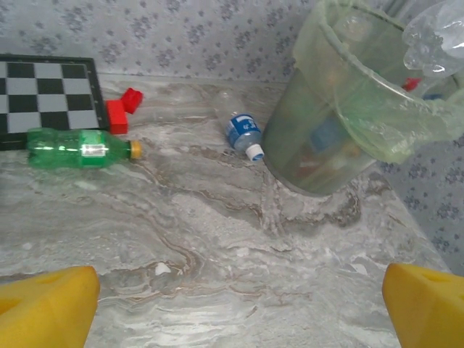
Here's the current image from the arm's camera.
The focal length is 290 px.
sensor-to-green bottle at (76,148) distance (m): 0.418
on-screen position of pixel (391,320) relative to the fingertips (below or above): below
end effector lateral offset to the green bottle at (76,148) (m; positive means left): 0.240
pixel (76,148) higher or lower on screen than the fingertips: higher
